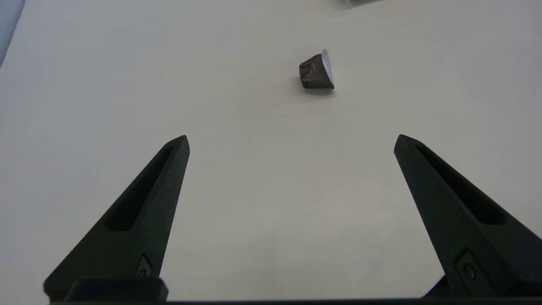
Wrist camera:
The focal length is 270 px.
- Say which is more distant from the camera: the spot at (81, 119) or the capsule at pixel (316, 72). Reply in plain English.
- The spot at (81, 119) lies farther out.
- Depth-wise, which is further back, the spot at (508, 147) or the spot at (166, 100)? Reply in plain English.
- The spot at (166, 100) is further.
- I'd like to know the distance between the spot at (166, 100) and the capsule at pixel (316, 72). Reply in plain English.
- roughly 5.9 inches
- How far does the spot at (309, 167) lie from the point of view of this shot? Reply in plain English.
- Roughly 8.7 inches.
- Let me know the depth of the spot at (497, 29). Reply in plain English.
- It's roughly 9.8 inches from the lens.
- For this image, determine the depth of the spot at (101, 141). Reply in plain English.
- Its depth is about 10.4 inches.
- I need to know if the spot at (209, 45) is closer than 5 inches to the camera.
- nope
